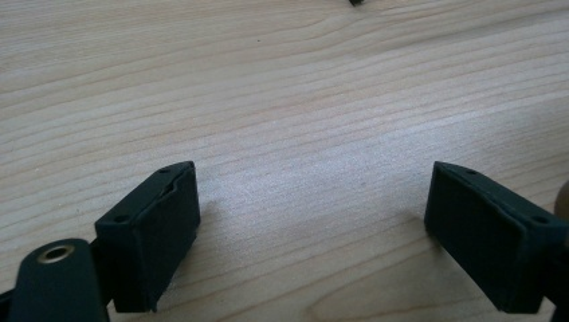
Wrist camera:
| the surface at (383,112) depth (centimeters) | 13 |
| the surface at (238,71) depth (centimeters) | 14 |
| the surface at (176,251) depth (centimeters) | 8 |
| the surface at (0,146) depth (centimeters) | 12 |
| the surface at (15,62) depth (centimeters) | 14 |
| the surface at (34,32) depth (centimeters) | 15 |
